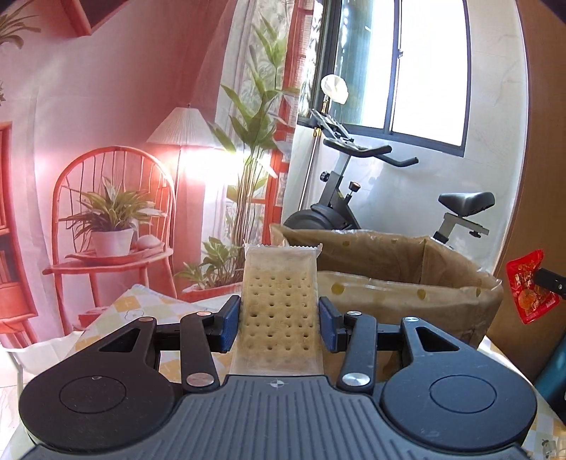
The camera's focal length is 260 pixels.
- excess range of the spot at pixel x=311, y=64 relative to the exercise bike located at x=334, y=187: 13 inches
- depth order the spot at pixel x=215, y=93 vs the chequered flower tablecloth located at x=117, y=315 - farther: the spot at pixel x=215, y=93
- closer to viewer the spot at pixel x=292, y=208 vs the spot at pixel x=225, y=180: the spot at pixel x=225, y=180
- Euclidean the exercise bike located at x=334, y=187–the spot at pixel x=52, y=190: 47 inches
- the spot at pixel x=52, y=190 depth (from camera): 21 inches
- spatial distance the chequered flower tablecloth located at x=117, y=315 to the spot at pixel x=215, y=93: 29 inches
